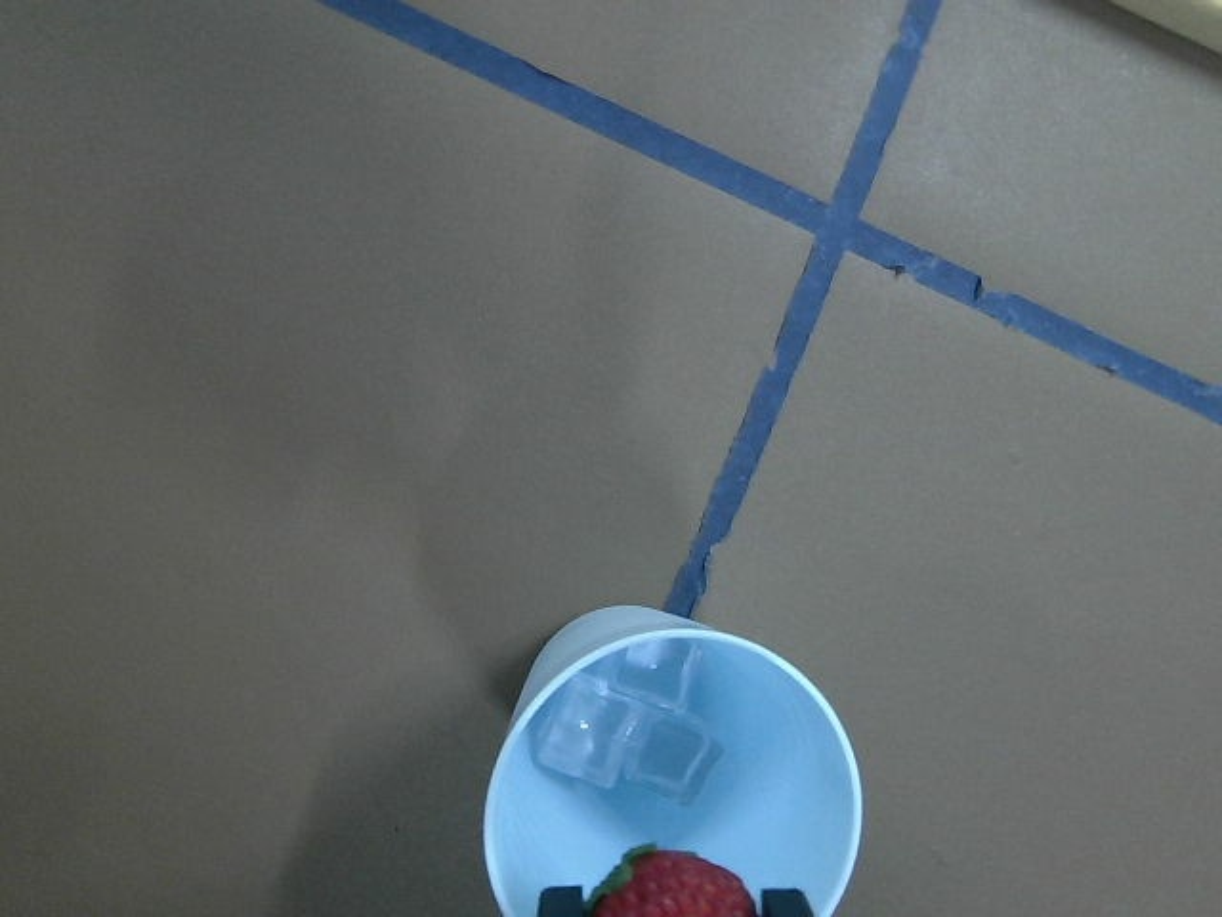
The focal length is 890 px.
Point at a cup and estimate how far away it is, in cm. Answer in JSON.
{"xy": [774, 812], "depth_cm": 21.7}
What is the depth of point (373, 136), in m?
0.247
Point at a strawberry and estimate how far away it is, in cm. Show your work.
Pixel: (655, 883)
Endpoints: (606, 880), (739, 880)
Apparent size = 739 - 606 = 133 px
Real size: about 2.4 cm
Distance = focal length * real size / apparent size = 890 * 2.4 / 133 = 16.1 cm
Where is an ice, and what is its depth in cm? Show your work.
Pixel: (655, 669)
Endpoints: (611, 674), (694, 674)
Apparent size = 694 - 611 = 83 px
Real size: about 2.3 cm
Distance = focal length * real size / apparent size = 890 * 2.3 / 83 = 24.7 cm
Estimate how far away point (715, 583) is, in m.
0.263
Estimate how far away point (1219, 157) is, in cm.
27.9
